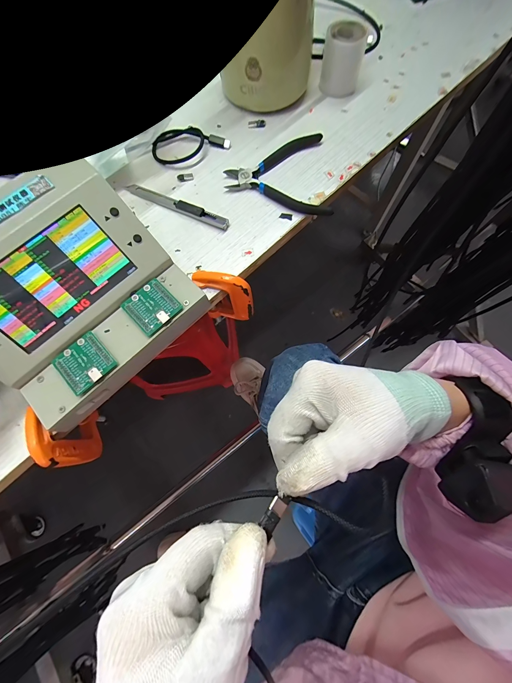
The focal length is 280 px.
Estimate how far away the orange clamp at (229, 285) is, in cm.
30.3
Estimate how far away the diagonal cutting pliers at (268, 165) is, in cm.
31.7
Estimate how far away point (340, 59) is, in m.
0.304
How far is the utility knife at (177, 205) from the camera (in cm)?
30.5
